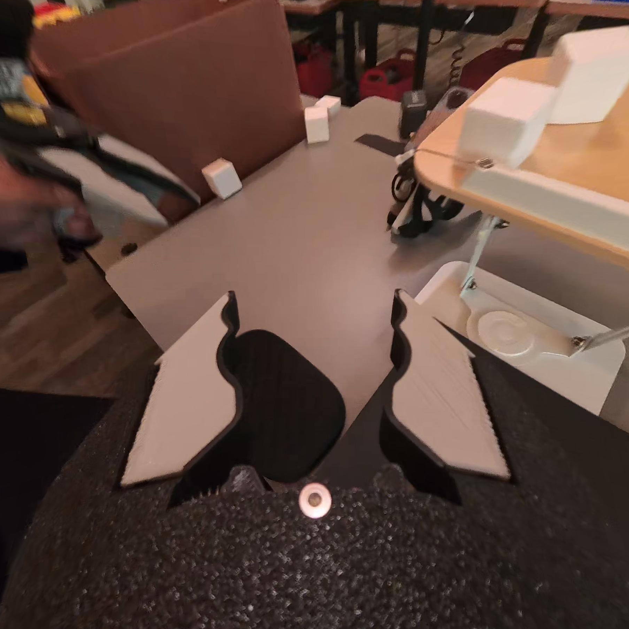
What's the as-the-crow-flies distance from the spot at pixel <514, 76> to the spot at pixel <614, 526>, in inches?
Estimated: 17.8 in.
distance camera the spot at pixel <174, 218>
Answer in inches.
Roughly 23.1 in.
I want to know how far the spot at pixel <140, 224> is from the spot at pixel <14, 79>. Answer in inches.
Estimated: 16.6 in.
